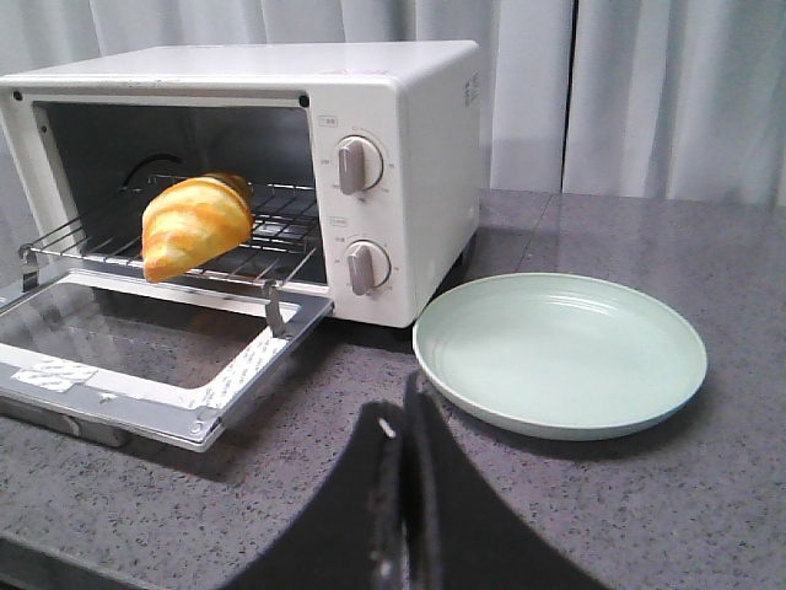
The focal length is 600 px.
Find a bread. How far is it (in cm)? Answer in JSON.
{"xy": [198, 220], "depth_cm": 44.1}
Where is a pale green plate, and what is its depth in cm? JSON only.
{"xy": [563, 357], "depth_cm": 44.3}
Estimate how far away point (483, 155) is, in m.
0.80
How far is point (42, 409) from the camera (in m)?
0.40
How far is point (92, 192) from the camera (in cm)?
57.0
